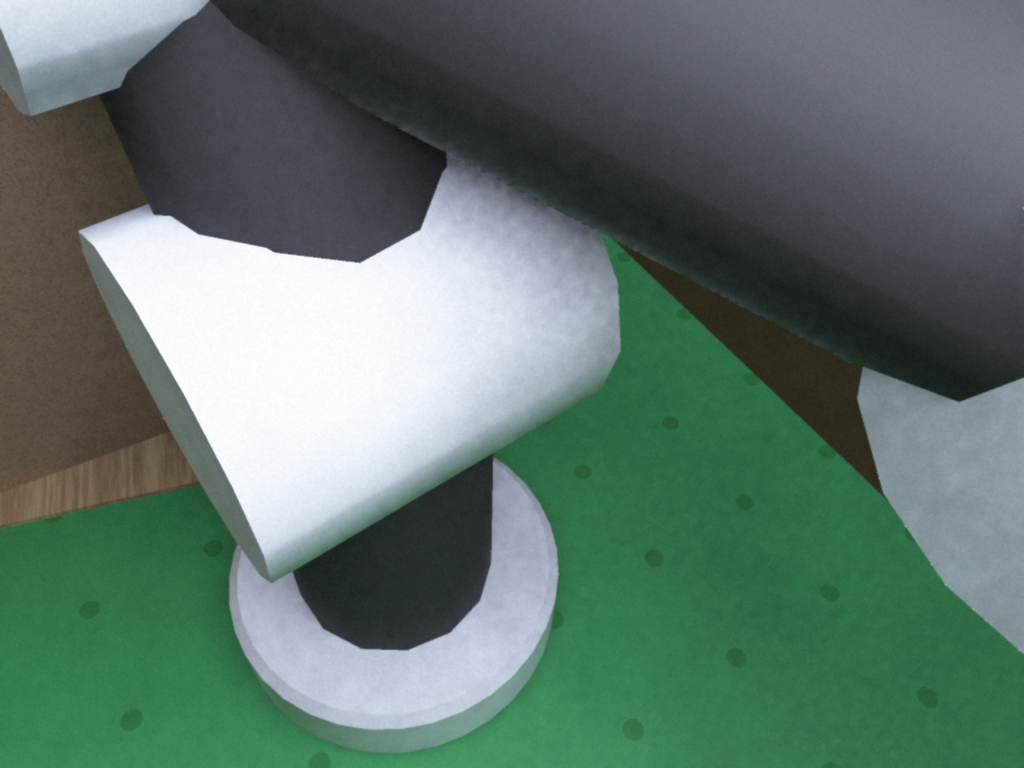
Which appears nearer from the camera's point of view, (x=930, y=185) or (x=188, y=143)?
(x=930, y=185)

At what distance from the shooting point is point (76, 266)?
13.74 inches

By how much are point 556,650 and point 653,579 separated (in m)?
0.055

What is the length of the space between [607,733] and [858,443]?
1.069 meters

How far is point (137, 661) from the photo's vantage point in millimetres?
368

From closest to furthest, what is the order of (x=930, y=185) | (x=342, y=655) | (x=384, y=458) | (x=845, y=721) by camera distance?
(x=930, y=185) < (x=384, y=458) < (x=342, y=655) < (x=845, y=721)

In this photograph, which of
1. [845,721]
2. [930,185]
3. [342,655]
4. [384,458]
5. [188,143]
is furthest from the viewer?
[845,721]

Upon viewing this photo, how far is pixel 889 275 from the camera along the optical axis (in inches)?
5.79

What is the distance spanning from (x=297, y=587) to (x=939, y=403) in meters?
0.260

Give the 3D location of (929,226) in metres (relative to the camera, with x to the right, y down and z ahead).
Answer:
(0.066, -0.025, 0.140)

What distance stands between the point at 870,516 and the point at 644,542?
0.359ft

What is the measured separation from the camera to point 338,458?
0.207m

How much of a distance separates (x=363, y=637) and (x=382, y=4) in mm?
238

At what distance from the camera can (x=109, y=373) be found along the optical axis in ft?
1.295

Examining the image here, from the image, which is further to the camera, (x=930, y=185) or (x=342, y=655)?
(x=342, y=655)

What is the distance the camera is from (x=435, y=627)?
33.3 centimetres

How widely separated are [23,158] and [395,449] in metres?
0.193

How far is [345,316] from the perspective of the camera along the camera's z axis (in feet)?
0.661

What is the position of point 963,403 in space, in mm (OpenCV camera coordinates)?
(82, 4, 162)

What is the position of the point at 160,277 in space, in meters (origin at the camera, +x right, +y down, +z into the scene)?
(-0.077, -0.023, 0.194)

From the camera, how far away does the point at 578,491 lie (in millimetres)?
426

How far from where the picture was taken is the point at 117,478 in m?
0.420
